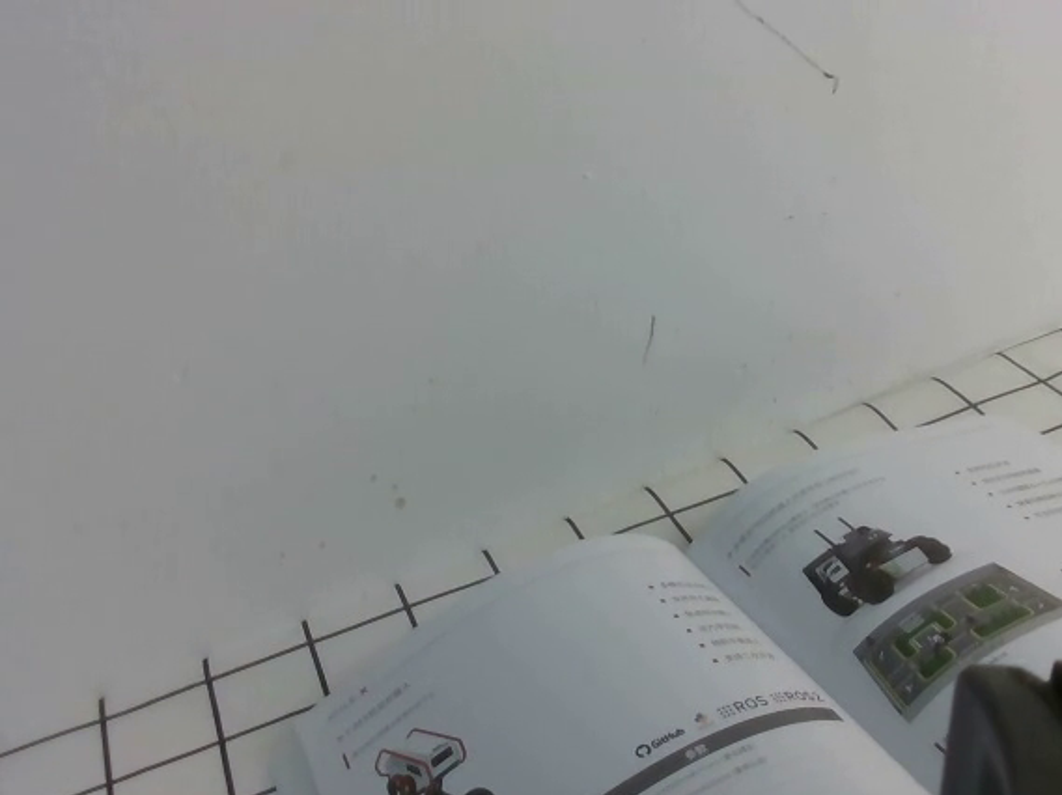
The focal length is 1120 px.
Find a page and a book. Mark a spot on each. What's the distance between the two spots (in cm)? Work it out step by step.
Page: pixel (603, 732), depth ≈ 44.1 cm
Book: pixel (644, 717), depth ≈ 44.2 cm
Difference in the image plane ≈ 1.7 cm
Depth difference = 44.2 - 44.1 = 0.1 cm
Distance = √(difference in the image plane² + depth difference²) = √(1.7² + 0.1²) = 1.7 cm
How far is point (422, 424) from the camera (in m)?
0.56
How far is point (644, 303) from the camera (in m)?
0.57
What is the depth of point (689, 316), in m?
0.59
